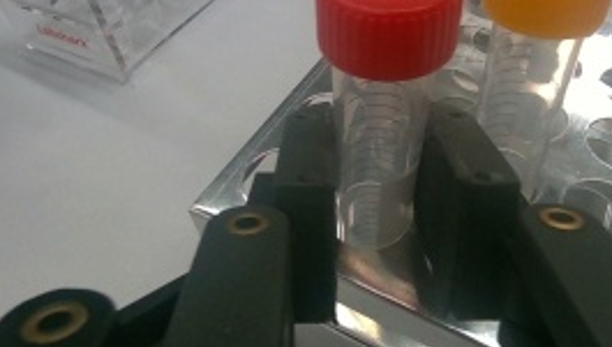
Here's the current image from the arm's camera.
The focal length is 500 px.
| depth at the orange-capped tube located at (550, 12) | 77 mm |
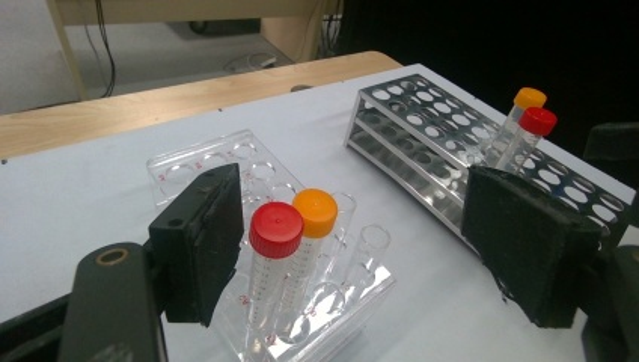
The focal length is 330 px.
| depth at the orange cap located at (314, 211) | 142 mm |
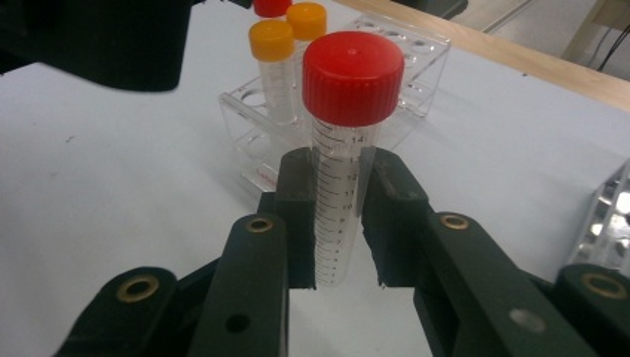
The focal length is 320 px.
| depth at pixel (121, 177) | 251 mm |
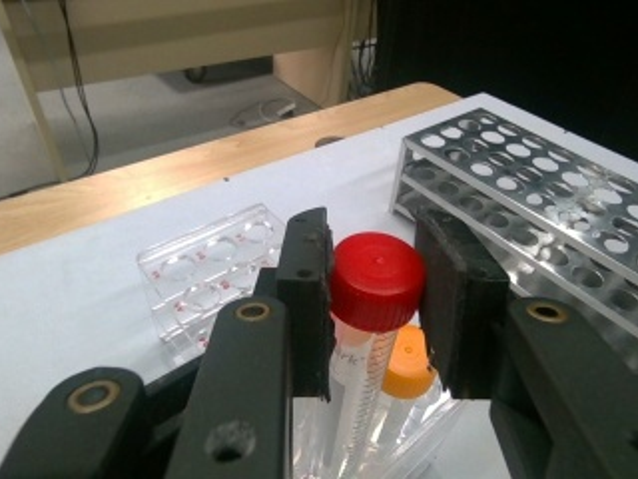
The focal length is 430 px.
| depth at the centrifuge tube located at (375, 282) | 90 mm |
